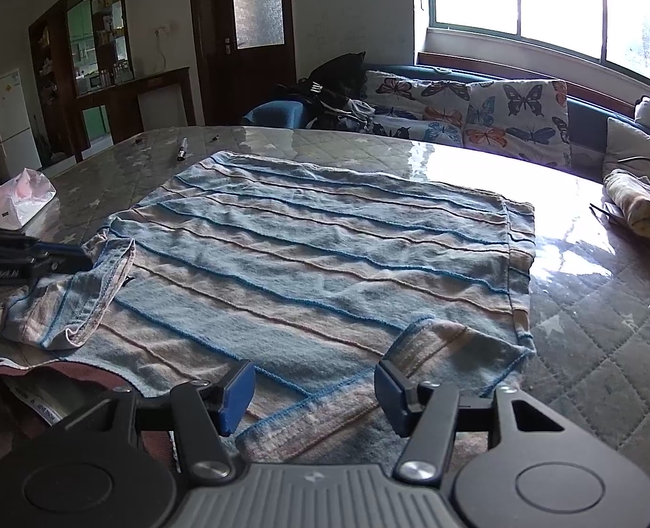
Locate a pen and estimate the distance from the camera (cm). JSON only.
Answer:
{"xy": [182, 149], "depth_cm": 54.6}

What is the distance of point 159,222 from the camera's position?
1.140ft

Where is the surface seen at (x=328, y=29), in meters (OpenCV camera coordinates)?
(0.035, -1.505, 1.881)

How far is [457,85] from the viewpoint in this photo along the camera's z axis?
1.595 metres

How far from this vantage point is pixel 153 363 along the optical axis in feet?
0.613

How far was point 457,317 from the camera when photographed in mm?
210

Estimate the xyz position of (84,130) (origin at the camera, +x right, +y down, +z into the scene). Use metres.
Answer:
(-3.098, -1.790, 3.549)

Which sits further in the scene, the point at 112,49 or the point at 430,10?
the point at 112,49

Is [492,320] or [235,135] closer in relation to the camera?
[492,320]

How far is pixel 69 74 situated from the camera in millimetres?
3290

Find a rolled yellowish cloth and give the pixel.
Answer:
(645, 215)

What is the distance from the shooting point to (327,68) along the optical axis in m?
1.861

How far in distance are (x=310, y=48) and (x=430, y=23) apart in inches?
41.08

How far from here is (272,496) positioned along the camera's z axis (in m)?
0.047

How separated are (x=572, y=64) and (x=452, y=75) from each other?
1167mm

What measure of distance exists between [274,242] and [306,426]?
0.181 metres

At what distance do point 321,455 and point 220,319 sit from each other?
0.387ft

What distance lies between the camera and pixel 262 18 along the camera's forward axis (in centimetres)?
233.4

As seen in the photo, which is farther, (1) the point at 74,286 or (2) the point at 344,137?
(2) the point at 344,137
